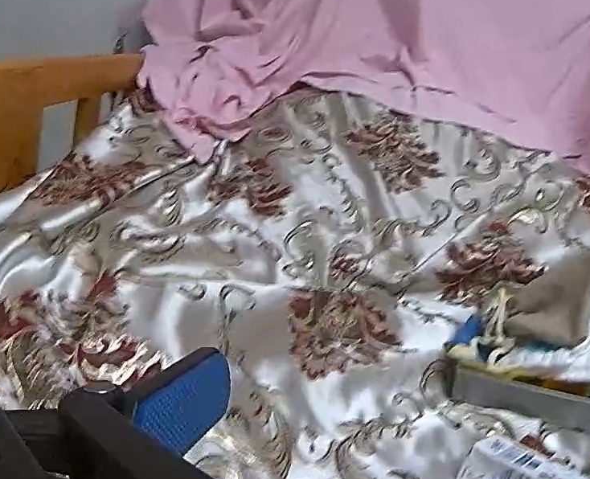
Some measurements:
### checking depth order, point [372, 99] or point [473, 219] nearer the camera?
Point [473, 219]

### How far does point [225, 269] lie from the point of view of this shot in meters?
About 0.541 m

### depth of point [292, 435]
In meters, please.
About 0.412 m

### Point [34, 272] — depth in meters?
About 0.428 m

